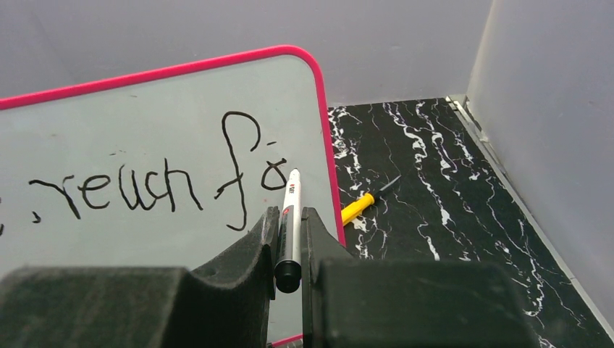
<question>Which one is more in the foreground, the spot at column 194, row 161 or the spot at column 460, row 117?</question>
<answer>The spot at column 194, row 161 is the nearer one.</answer>
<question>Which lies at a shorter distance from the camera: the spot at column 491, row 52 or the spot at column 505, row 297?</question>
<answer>That's the spot at column 505, row 297.</answer>
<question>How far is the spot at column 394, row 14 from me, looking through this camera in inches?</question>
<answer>Estimated at 21.5 inches.</answer>
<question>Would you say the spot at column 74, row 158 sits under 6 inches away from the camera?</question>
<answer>no</answer>
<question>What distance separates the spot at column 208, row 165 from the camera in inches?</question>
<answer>The spot at column 208, row 165 sits about 9.1 inches away.</answer>
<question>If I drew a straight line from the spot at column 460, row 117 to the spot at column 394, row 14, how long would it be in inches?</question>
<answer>Looks like 9.1 inches.</answer>
